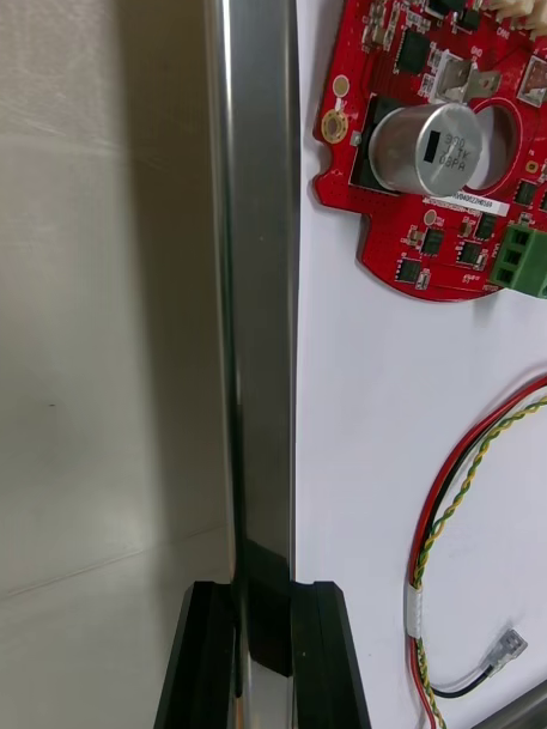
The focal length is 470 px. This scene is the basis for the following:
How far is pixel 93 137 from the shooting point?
0.087m

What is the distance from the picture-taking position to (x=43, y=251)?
89 millimetres

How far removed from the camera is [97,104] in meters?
0.086

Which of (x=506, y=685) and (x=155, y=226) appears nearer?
(x=155, y=226)

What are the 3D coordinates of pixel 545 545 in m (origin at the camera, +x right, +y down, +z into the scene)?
(0.119, 0.079, 0.207)

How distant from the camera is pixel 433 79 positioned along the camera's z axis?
11.3cm

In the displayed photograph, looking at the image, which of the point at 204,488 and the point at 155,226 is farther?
the point at 204,488

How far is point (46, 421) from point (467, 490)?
0.144 m

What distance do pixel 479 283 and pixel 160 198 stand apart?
9.6cm

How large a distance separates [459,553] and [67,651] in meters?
0.140

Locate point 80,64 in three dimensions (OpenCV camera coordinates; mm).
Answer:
(-35, -54, 83)

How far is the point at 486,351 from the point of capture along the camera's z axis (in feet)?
0.505

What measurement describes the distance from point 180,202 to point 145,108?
0.018 m

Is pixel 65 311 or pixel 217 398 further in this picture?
pixel 217 398

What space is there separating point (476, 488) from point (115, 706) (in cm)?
13.6

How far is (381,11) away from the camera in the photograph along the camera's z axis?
104 mm

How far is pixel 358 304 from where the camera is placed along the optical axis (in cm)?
12.7

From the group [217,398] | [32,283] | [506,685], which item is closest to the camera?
[32,283]

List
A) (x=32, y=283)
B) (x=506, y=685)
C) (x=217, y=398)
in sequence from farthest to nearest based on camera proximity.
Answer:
(x=506, y=685) > (x=217, y=398) > (x=32, y=283)

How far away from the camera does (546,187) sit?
13.9 cm

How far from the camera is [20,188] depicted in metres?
0.085

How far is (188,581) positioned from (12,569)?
4.4 centimetres

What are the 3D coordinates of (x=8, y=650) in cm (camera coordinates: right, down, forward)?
(-6.2, 6.8, 10.9)
